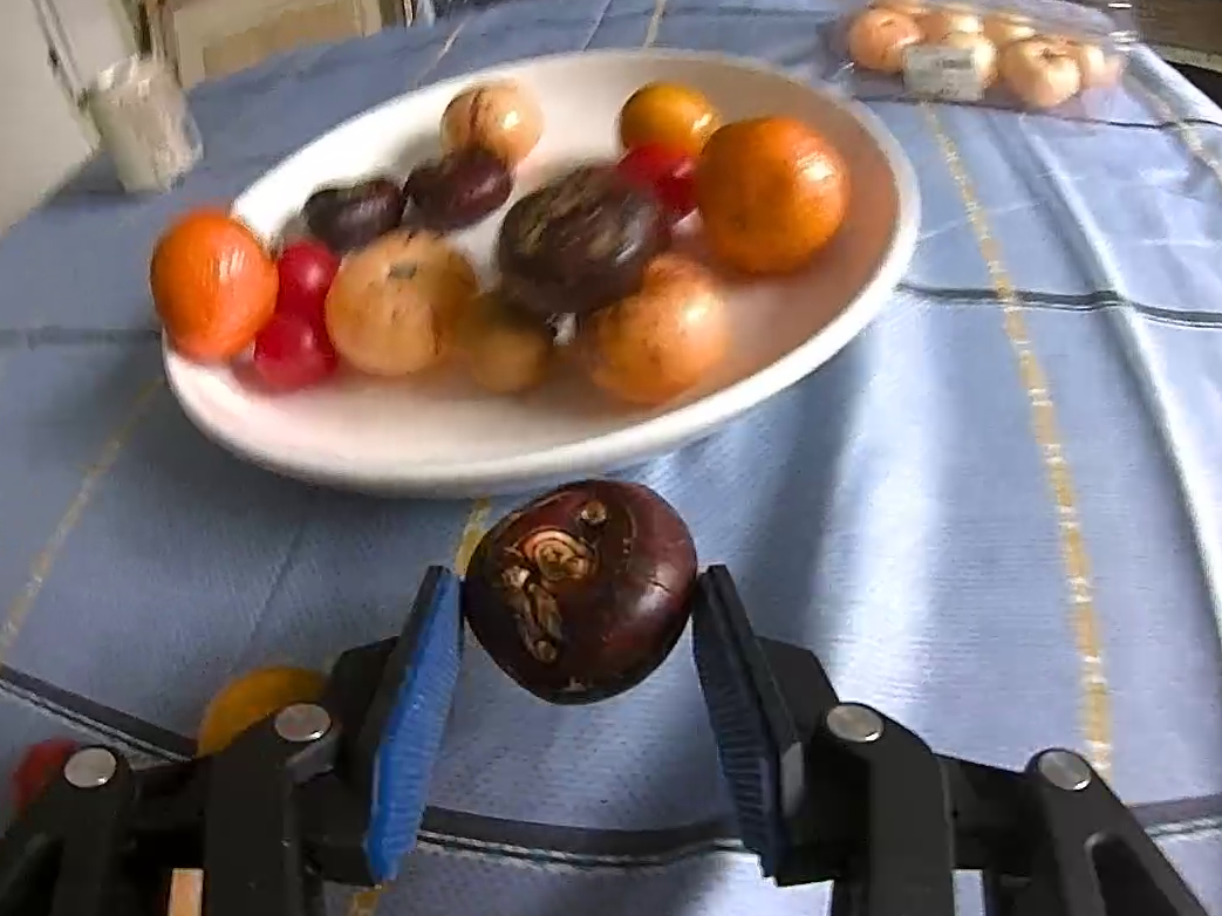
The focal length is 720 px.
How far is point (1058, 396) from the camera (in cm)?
17.5
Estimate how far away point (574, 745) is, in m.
0.139
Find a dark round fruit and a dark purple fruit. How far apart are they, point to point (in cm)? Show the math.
Dark round fruit: pixel (575, 587), depth ≈ 11.2 cm
Dark purple fruit: pixel (465, 185), depth ≈ 26.2 cm
Gap across the image ≈ 12.1 cm
Depth gap = 26.2 - 11.2 = 15.0 cm
Straight-line distance = sqrt(gap across the image^2 + depth gap^2) = sqrt(12.1^2 + 15.0^2) = 19.3 cm
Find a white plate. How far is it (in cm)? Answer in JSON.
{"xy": [432, 433], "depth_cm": 19.5}
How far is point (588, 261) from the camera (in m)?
0.167
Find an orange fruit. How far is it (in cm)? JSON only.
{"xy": [211, 269], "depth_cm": 18.8}
